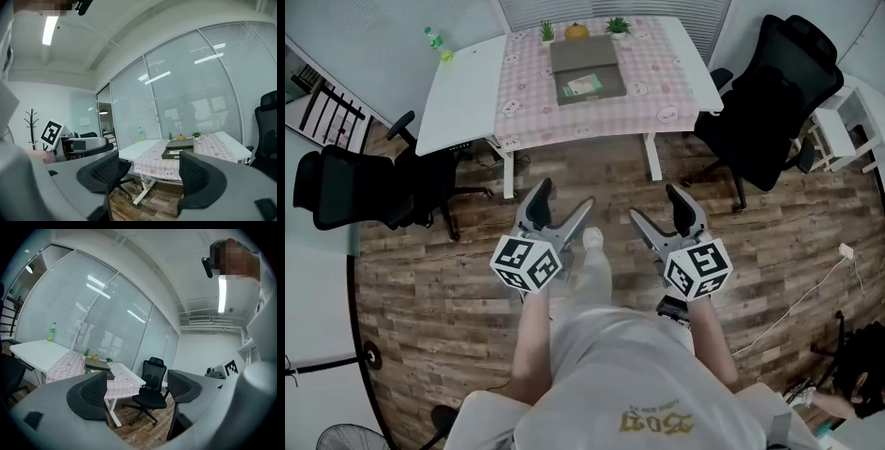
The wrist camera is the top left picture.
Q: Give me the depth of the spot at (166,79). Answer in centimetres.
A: 106.1
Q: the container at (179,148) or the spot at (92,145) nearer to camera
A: spot at (92,145)
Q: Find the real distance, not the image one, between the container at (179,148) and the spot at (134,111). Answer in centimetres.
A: 102.0
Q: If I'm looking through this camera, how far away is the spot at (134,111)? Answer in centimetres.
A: 143.3
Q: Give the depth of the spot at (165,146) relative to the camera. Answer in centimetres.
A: 73.8
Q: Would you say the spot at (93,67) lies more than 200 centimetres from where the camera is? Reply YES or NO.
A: YES
